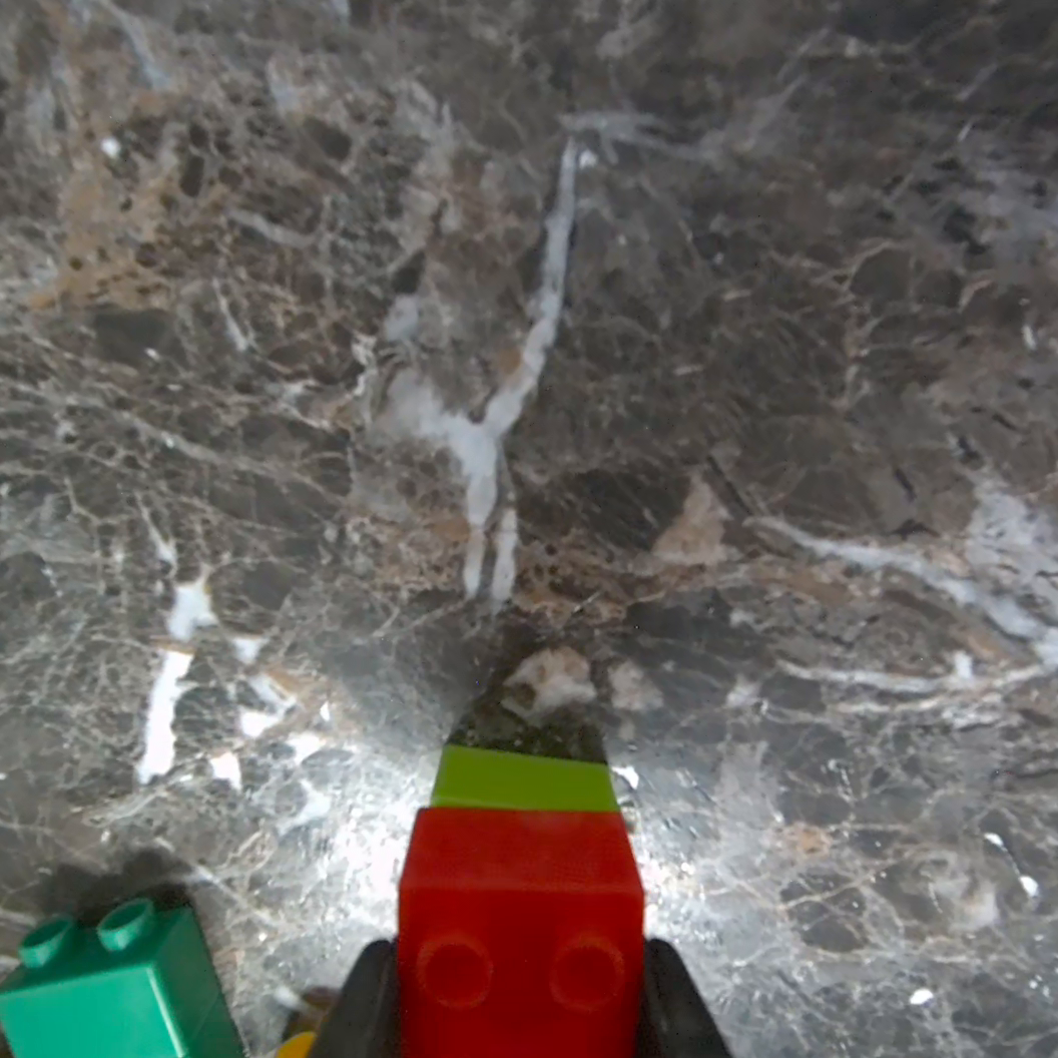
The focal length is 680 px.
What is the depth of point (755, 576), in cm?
12.1
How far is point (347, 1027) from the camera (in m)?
0.08
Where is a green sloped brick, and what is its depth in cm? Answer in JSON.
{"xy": [103, 1001], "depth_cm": 12.2}
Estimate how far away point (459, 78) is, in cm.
10.6
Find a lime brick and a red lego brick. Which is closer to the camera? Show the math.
Lime brick: pixel (484, 779), depth: about 11.5 cm
Red lego brick: pixel (517, 884), depth: about 8.6 cm
Depths: 8.6 < 11.5
Closer: red lego brick
